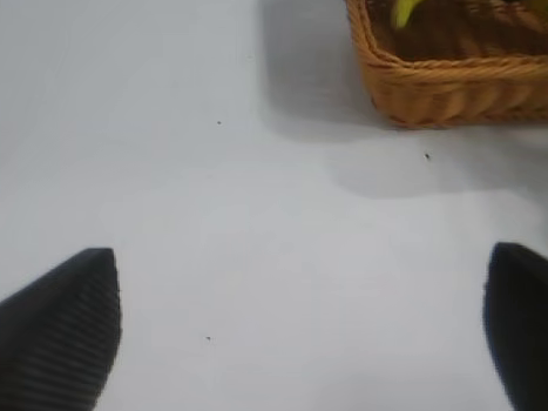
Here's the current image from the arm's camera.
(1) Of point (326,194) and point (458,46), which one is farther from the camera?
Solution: Point (458,46).
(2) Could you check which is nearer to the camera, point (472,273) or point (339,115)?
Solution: Point (472,273).
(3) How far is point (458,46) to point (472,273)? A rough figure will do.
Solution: Roughly 8 inches.
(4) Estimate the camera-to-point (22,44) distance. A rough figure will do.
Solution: Roughly 19 inches.
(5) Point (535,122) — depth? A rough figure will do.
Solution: Roughly 17 inches.
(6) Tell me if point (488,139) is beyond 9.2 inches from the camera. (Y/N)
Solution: Y.
